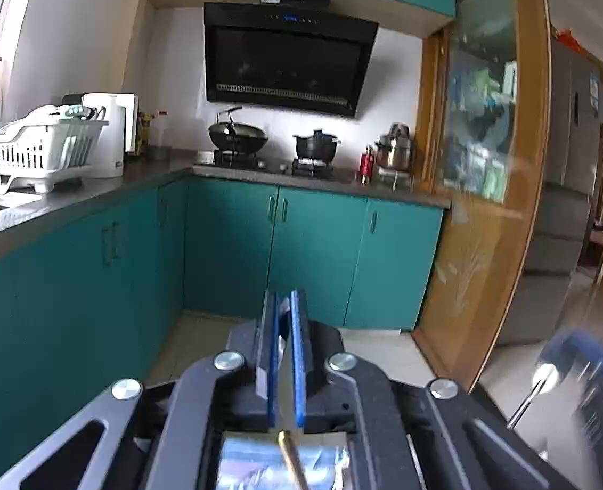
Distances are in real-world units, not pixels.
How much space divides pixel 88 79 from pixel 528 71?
1892 millimetres

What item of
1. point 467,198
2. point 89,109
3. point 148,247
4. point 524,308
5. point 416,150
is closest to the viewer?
point 89,109

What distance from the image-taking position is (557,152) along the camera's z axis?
132.6 cm

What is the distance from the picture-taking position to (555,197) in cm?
140.5

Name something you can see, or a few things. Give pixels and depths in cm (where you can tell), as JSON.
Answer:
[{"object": "kettle", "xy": [113, 136], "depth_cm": 80.7}, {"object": "grey counter", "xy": [33, 216], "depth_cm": 41.9}, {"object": "shiny metal utensil", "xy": [531, 394]}, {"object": "wok", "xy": [238, 136], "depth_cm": 151.4}, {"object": "white dish rack", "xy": [33, 147], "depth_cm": 52.1}, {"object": "wooden sliding door", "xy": [486, 173], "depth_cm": 126.4}]

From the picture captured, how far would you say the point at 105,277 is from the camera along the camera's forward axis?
2.441ft

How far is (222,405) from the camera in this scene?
0.072 meters

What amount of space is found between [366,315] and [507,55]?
146.1 cm

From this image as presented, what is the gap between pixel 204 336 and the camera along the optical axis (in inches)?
58.50

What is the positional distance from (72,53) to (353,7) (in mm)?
1495

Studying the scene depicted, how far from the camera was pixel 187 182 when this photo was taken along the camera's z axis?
55.02 inches

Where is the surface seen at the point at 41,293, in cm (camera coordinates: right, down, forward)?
(-48.3, 10.5, 46.9)

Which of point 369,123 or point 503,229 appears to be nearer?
point 503,229

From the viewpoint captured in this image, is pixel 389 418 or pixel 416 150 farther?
pixel 416 150

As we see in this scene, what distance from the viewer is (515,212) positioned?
1.050 meters

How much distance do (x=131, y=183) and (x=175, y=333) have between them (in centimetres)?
87.6

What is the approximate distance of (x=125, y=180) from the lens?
85.2cm

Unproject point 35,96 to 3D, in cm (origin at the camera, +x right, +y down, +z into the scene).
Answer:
(-99.3, -53.0, 82.8)
